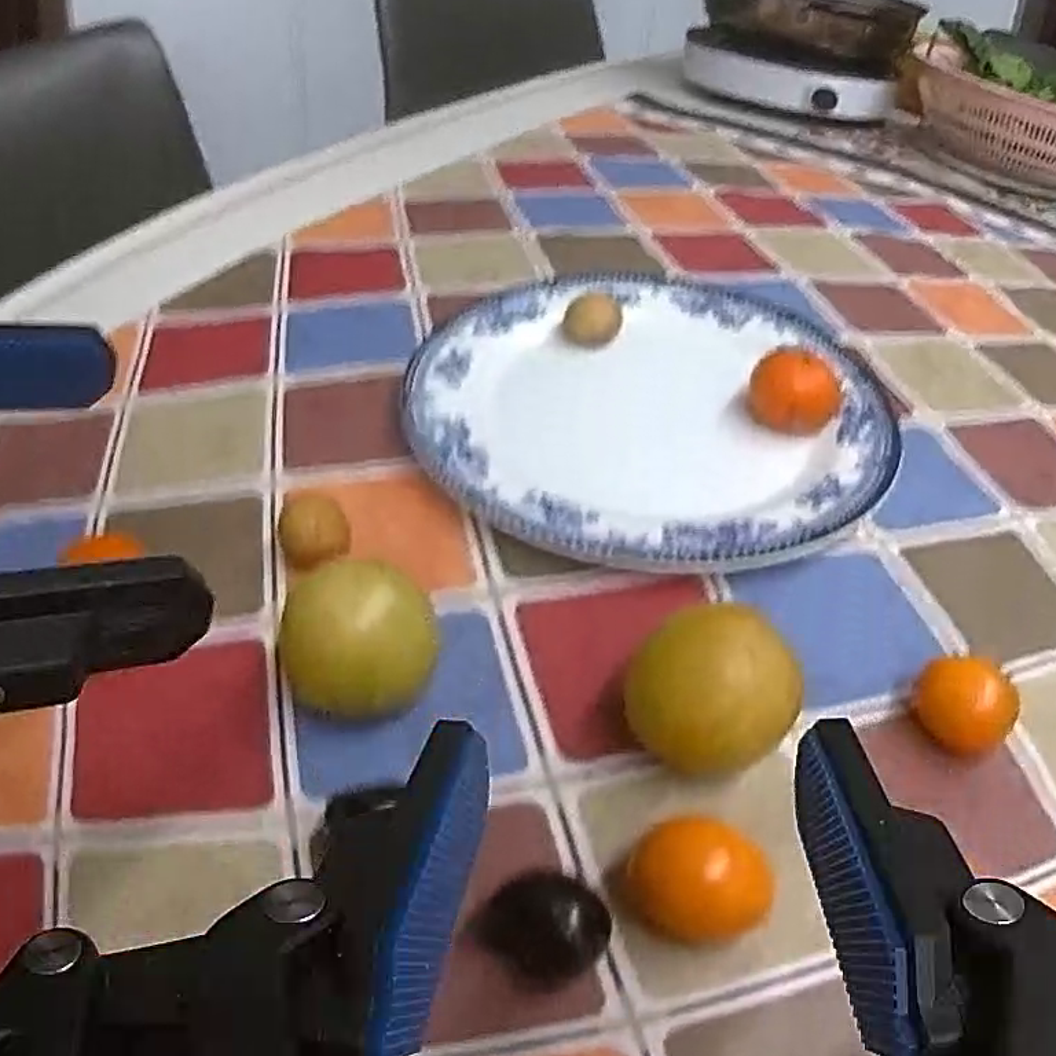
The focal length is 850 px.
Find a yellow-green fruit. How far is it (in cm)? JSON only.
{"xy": [715, 686], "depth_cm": 22.0}
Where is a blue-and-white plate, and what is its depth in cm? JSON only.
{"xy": [631, 457], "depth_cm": 34.9}
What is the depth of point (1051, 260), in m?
0.62
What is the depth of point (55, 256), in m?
0.70
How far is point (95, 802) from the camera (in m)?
0.20
